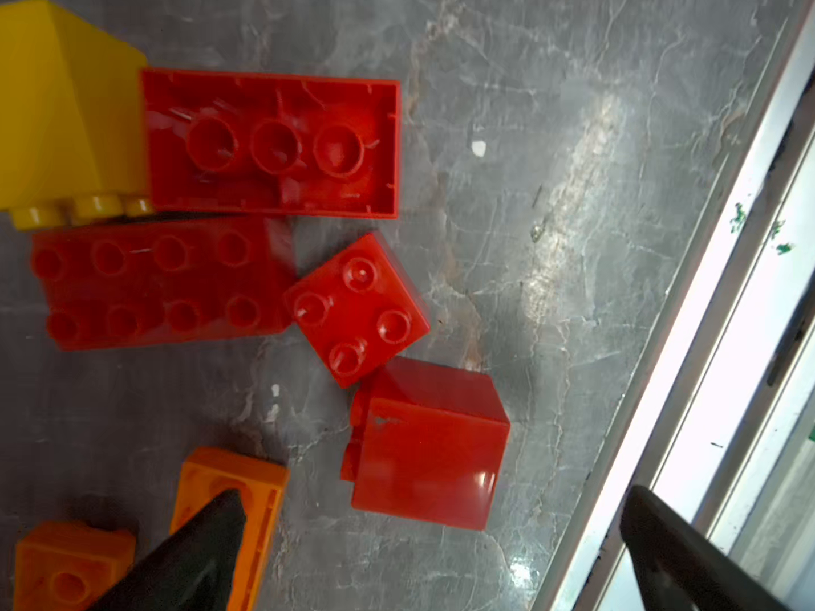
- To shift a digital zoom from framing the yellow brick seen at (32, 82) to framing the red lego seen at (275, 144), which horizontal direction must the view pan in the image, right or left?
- Right.
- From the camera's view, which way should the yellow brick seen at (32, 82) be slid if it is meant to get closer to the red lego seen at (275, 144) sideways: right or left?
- Right.
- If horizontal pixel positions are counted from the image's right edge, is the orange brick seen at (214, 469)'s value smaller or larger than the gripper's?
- Larger.
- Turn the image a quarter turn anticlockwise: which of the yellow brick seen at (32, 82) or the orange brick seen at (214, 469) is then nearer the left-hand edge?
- The yellow brick.
